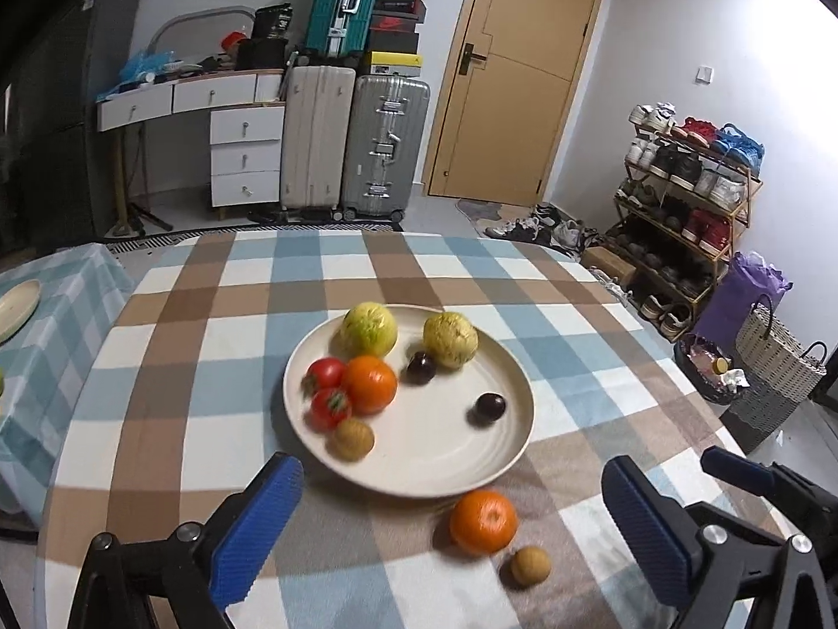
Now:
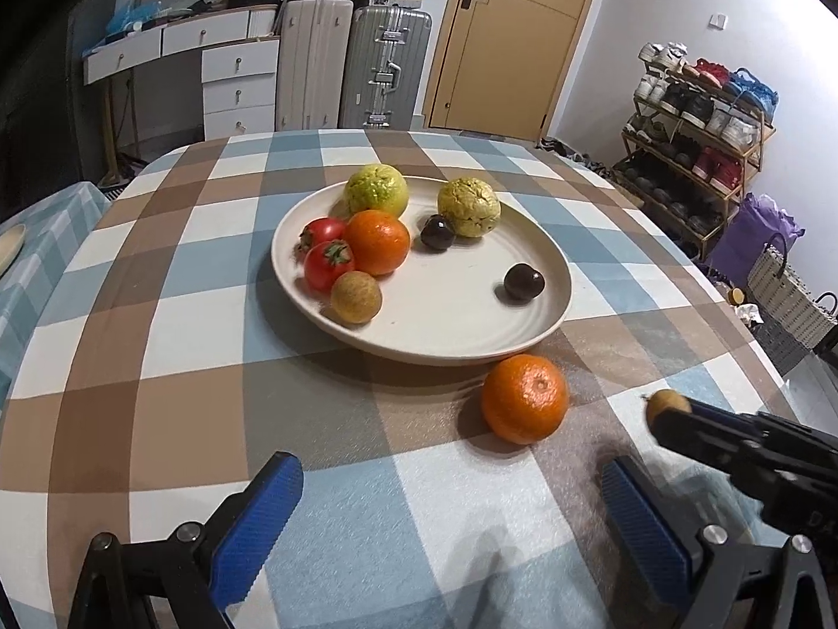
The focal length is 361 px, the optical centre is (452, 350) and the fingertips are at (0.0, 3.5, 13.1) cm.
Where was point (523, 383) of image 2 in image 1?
[480, 516]
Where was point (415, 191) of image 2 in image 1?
[404, 318]
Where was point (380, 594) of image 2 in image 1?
out of view
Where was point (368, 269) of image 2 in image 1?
[363, 409]
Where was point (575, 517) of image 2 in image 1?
[521, 608]
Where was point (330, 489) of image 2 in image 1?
[338, 586]
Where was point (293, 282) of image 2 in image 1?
[301, 417]
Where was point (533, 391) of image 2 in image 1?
[487, 522]
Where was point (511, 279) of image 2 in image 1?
[482, 408]
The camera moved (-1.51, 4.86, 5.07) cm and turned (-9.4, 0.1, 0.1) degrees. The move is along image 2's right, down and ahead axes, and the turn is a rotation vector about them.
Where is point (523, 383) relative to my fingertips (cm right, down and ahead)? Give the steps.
Same point in image 1: (480, 516)
Lens distortion: too large to triangulate
Depth ≈ 15.2 cm
Right of the camera = (x - centre x) × depth / focal length = (523 - 452) × 15.2 / 361 = 3.0 cm
Down from the camera = (y - centre y) × depth / focal length = (383 - 350) × 15.2 / 361 = 1.4 cm
From the fingertips = (right, down, depth) - fingertips = (3.0, 1.4, 15.2) - (0.0, 3.5, 13.1) = (3.0, -2.1, 2.1) cm
Would closing now pinch that exact spot? no
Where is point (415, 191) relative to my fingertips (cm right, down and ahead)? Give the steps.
Same point in image 1: (404, 318)
Lens distortion: too large to triangulate
Depth ≈ 28.3 cm
Right of the camera ≈ -3.2 cm
Down from the camera ≈ -13.5 cm
From the fingertips = (right, down, depth) - fingertips = (-3.2, -13.5, 28.3) - (0.0, 3.5, 13.1) = (-3.2, -17.0, 15.2) cm
Would closing now pinch that exact spot? no
